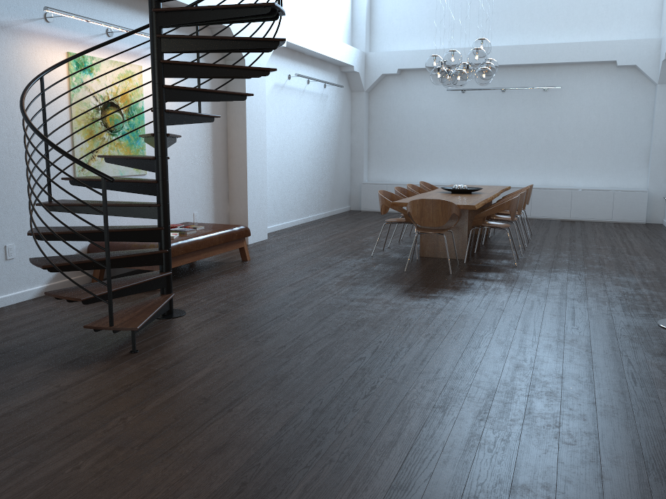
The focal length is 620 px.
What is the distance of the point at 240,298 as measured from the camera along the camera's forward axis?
5739mm

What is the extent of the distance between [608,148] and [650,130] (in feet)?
2.57

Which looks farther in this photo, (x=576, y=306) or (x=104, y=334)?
(x=576, y=306)

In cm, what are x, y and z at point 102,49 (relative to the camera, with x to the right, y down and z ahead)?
(-235, -204, 634)

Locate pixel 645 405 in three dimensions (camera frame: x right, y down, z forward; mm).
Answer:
(1713, 856, 3395)

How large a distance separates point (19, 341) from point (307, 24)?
26.9 feet

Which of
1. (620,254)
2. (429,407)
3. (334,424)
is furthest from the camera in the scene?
(620,254)

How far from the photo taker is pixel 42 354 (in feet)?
13.7

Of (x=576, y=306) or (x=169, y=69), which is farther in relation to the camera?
(x=576, y=306)

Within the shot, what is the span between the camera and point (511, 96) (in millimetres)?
12463

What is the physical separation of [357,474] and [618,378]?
200 cm

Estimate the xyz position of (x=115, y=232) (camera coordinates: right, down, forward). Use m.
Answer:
(-1.71, -0.14, 4.88)

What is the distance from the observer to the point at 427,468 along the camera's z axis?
272cm

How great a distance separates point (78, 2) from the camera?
6001 mm

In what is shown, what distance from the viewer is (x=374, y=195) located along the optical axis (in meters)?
13.3

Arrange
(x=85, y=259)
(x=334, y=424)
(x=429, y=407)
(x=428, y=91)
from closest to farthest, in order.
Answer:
1. (x=334, y=424)
2. (x=429, y=407)
3. (x=85, y=259)
4. (x=428, y=91)

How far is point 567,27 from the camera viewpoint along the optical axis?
1191 centimetres

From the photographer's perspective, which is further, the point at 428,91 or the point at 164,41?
the point at 428,91

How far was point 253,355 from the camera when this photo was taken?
4176 mm

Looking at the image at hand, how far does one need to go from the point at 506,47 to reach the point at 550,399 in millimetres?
10077

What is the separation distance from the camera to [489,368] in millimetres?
3957

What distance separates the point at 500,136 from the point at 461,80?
500cm

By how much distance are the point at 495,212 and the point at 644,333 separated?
284cm
